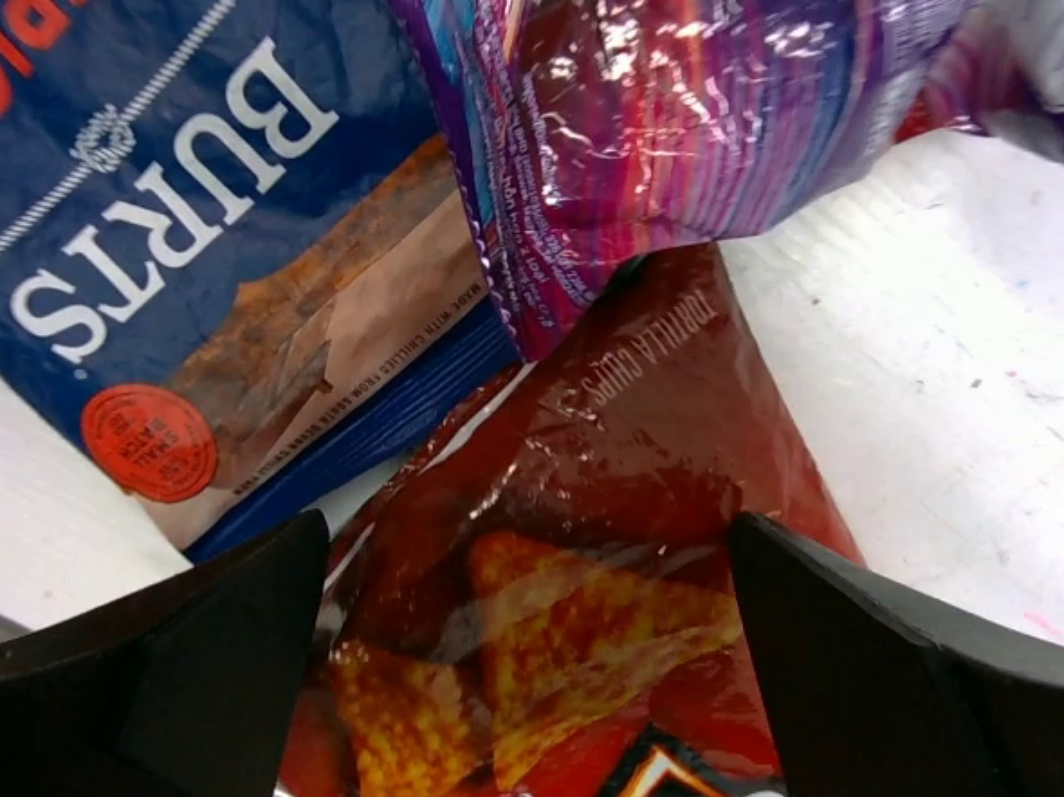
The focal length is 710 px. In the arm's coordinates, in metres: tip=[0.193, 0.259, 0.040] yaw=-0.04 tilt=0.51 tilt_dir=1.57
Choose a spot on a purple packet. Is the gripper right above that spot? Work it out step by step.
Purple packet: pixel (700, 127)
Going straight down, the gripper lands at: (527, 529)
Gap right in the image: about 0.025 m
Gap up in the image: about 0.076 m
Image right, in the arm's axes = (cos(yaw), sin(yaw)) = (cos(-0.04), sin(-0.04)) = (0.999, -0.040)
Image up, in the arm's axes = (-sin(yaw), cos(yaw)) = (0.040, 0.999)
Move = gap right * image right + gap up * image up = 0.025 * (0.999, -0.040) + 0.076 * (0.040, 0.999) = (0.028, 0.075) m
Target = tip + move = (0.193, 0.259) + (0.028, 0.075) = (0.221, 0.334) m
Distance to move = sqrt(0.028^2 + 0.075^2) = 0.080 m
Lined up (within 0.02 m)? 0.080 >= 0.02, so no
